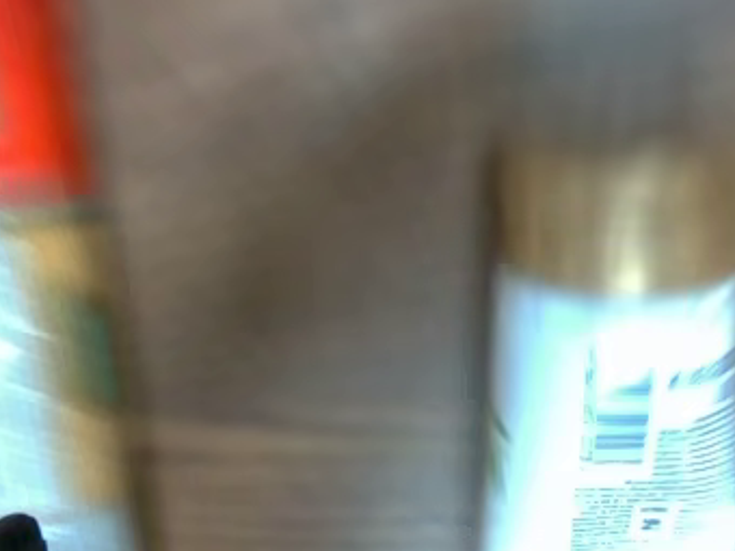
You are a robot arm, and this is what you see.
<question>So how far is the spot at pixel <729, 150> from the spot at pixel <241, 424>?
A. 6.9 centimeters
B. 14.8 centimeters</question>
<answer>B</answer>
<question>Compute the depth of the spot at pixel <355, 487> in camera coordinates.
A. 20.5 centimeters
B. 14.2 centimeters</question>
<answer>A</answer>
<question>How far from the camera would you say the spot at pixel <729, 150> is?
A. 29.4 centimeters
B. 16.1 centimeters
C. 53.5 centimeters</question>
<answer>B</answer>
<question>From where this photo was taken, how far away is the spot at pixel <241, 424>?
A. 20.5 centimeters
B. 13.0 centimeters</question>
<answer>A</answer>
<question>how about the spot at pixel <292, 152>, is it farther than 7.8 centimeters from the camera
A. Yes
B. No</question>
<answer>A</answer>
